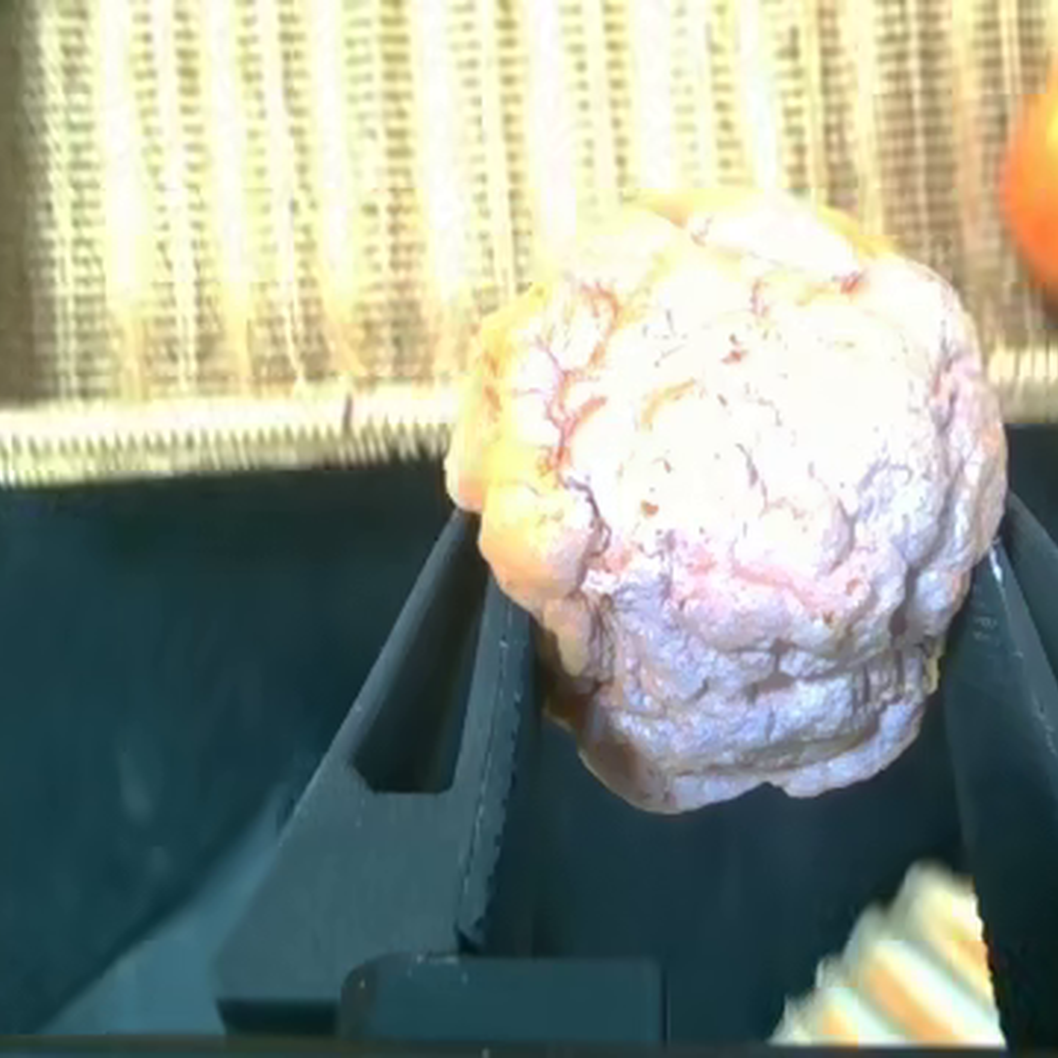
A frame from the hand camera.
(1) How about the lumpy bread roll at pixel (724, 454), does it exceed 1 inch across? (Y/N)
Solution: Y
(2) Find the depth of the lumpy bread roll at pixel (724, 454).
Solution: About 3.0 inches
